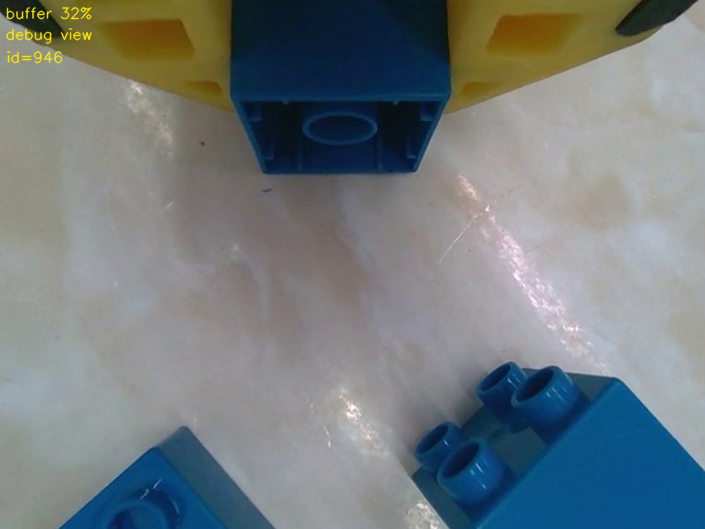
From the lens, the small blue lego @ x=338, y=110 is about 3 inches away.
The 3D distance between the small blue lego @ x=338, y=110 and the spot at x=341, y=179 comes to 1 inch.
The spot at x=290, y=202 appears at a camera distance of 4 inches.
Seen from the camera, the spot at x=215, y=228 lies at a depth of 4 inches.
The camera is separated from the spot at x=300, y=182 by 4 inches.
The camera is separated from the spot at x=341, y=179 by 4 inches.
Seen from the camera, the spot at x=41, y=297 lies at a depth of 4 inches.
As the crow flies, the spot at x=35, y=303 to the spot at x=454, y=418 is 3 inches.
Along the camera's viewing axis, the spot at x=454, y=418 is 4 inches out.
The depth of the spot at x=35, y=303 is 4 inches.
